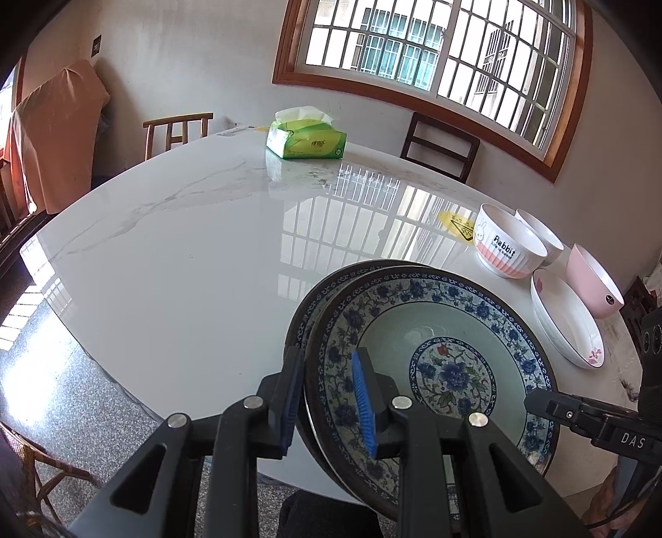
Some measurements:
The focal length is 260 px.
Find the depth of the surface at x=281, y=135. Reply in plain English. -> The surface at x=281, y=135 sits 15.8 in from the camera.
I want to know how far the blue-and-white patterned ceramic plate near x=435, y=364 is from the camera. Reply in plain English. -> The distance between the camera and the blue-and-white patterned ceramic plate near x=435, y=364 comes out to 6.4 in.
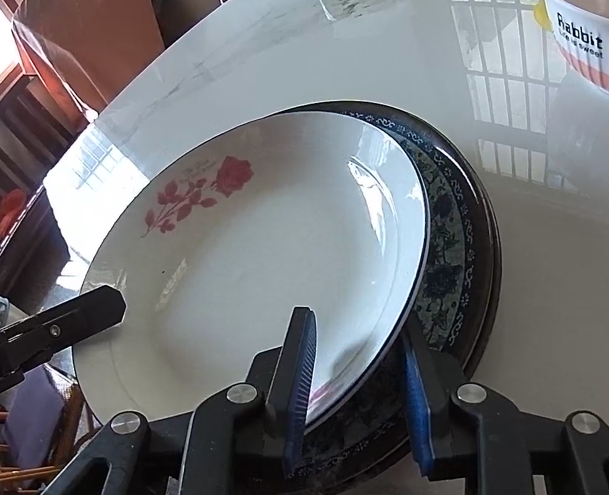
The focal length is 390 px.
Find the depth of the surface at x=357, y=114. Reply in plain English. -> The surface at x=357, y=114 sits 7.4 in from the camera.
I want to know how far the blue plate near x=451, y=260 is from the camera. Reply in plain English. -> The distance between the camera and the blue plate near x=451, y=260 comes out to 5.0 in.
